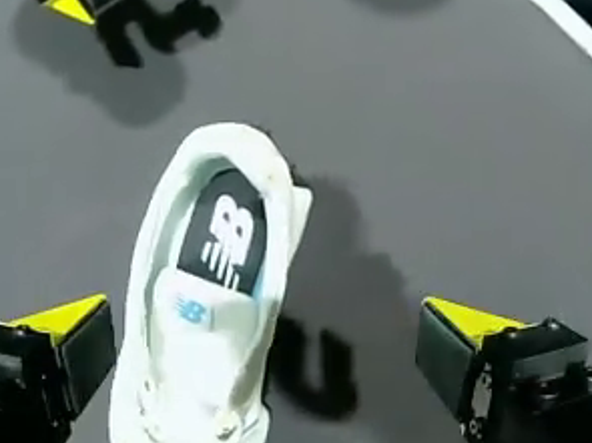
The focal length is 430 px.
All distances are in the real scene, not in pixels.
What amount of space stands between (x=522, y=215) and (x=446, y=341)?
0.897ft

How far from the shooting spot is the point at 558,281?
1.015 feet

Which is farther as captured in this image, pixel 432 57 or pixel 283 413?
pixel 432 57

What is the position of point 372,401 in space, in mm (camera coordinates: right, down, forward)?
(57, 138, 297)

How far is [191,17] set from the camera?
1.079ft

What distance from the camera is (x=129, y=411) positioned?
23.1 centimetres

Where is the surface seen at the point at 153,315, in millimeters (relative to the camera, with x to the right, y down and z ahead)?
(-78, 54, 223)

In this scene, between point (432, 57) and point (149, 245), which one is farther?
point (432, 57)

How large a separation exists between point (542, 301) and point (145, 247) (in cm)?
30.3

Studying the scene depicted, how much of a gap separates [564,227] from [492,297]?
93 mm

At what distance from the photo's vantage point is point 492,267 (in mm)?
310

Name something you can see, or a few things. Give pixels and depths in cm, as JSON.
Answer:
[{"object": "dark insole", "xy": [221, 247], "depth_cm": 26.8}, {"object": "shoe", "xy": [195, 345], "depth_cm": 21.6}]

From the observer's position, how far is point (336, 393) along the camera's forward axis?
298 mm

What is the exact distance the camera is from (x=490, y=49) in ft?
1.090

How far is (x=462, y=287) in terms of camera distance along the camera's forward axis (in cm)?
30.8

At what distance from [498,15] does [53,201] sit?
43.5 cm

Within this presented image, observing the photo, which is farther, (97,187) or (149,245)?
(97,187)

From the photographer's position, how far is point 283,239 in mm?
226
